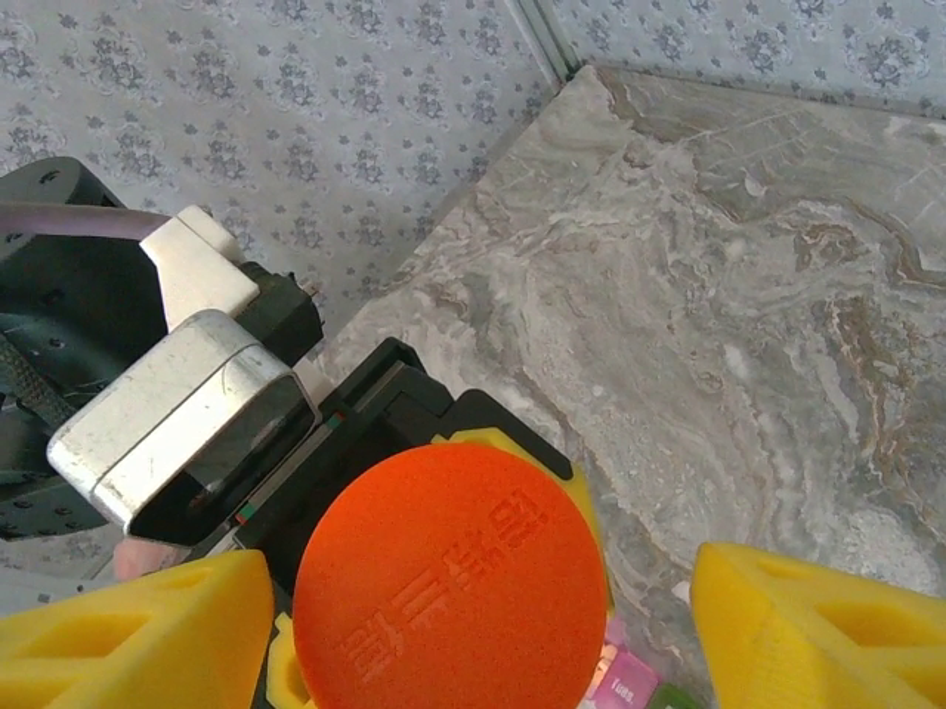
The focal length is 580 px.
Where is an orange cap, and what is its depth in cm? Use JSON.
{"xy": [450, 576], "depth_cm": 8.9}
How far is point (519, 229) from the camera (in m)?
0.670
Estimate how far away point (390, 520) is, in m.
0.094
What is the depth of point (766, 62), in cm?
56.3
